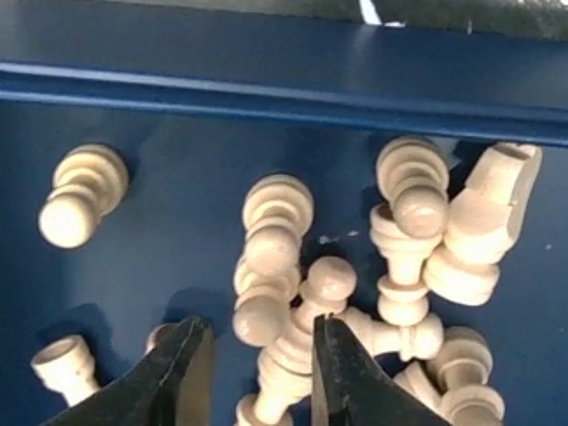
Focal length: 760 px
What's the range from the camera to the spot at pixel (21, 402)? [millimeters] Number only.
208
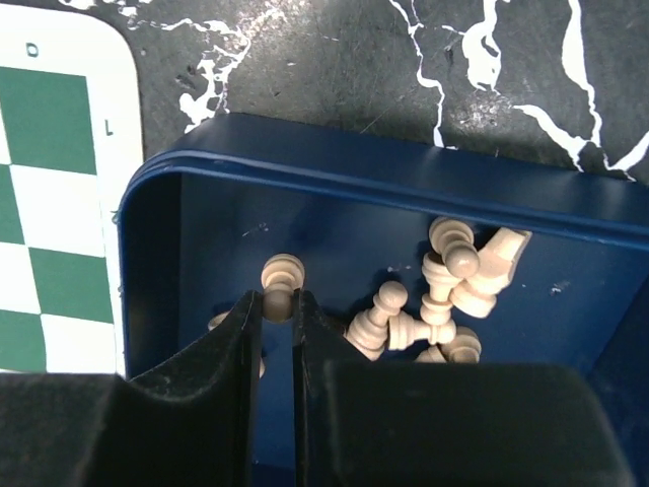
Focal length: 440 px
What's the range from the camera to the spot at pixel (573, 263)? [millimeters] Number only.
174
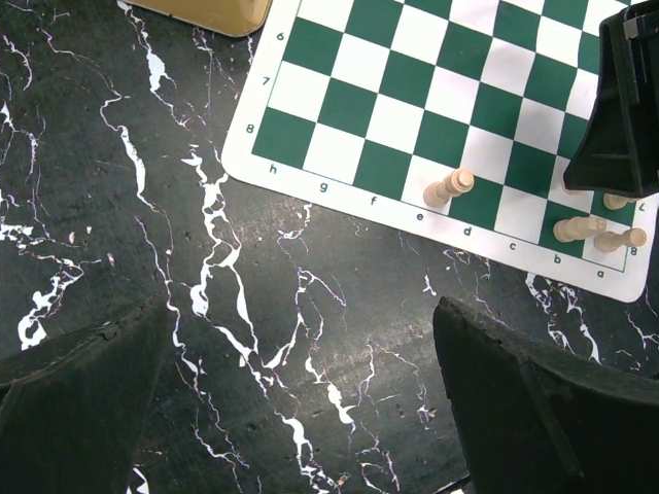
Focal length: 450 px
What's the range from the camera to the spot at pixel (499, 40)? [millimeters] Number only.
354
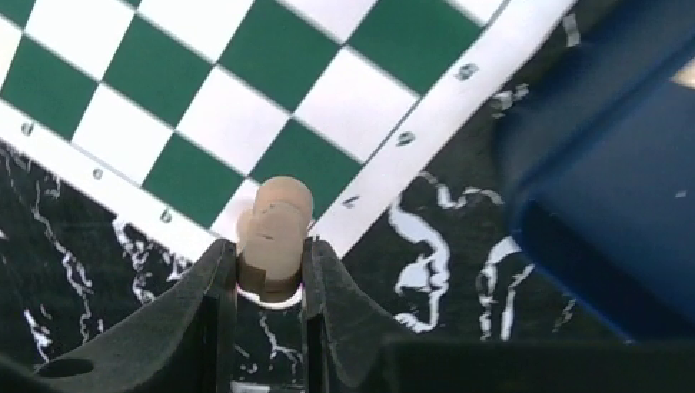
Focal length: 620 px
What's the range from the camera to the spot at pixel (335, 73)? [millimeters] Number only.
241
